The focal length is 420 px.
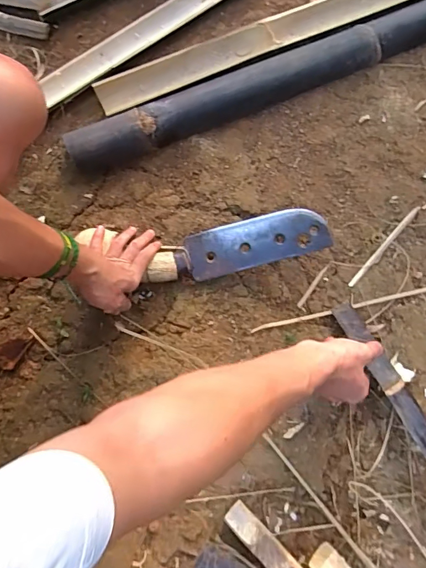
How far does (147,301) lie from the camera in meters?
0.65

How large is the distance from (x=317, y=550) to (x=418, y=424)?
0.668 ft

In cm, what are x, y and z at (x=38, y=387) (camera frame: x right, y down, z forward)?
(-25.1, 14.0, 64.4)

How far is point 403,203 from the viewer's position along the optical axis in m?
0.67

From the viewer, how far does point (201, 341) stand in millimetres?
638

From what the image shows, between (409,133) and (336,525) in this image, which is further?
(409,133)

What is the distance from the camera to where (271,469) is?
2.001 feet

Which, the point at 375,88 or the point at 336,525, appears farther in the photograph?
the point at 375,88

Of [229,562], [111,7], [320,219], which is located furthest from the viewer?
[111,7]

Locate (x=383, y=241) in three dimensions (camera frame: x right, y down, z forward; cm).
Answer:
(26.7, -7.1, 66.1)

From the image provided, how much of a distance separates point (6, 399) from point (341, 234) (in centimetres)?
55.7

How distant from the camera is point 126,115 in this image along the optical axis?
63.6cm

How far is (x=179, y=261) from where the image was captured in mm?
626

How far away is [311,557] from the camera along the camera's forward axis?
0.60 metres

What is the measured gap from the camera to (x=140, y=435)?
0.32 metres

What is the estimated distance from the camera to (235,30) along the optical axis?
68.9cm

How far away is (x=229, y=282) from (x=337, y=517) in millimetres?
337

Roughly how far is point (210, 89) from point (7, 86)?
0.38 m

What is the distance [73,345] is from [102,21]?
0.57 metres

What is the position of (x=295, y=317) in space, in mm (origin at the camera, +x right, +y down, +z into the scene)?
(123, 43, 650)

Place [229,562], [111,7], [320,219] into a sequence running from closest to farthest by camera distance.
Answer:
[229,562] < [320,219] < [111,7]

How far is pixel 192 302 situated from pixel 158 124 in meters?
0.28

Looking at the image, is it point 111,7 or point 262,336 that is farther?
point 111,7
